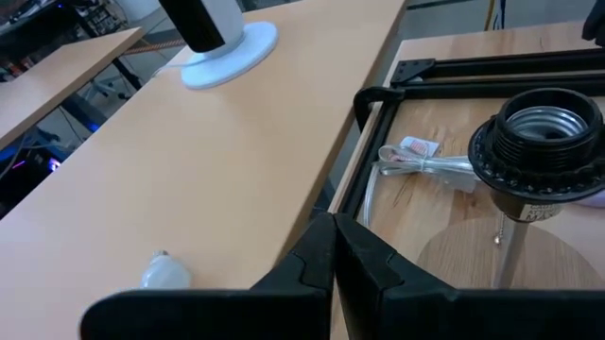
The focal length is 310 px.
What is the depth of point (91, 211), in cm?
57.7
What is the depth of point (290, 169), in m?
0.467
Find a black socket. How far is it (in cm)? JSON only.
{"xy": [536, 145], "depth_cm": 11.7}
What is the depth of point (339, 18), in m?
0.760
